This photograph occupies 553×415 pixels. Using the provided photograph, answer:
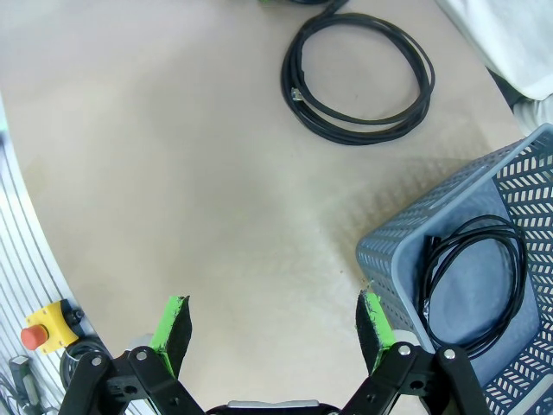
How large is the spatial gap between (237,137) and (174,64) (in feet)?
0.38

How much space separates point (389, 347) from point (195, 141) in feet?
0.91

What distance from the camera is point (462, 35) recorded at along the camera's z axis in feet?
1.04

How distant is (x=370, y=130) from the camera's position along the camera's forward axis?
1.033 ft

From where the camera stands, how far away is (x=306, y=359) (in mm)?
311

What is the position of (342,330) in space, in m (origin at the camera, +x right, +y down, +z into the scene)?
(0.071, 0.125, 0.312)

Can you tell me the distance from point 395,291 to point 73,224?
1.094 feet

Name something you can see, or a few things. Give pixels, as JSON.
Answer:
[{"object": "perforated basket", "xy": [407, 260]}]

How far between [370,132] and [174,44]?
0.24 metres

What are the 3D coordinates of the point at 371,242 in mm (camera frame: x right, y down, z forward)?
(86, 26, 273)

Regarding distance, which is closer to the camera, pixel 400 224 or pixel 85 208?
pixel 400 224

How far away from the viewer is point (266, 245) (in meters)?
0.31

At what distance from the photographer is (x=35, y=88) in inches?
12.03

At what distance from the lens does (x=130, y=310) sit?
0.31 m

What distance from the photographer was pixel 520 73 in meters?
0.29

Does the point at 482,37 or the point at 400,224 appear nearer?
the point at 400,224

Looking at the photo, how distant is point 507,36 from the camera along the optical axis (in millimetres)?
266
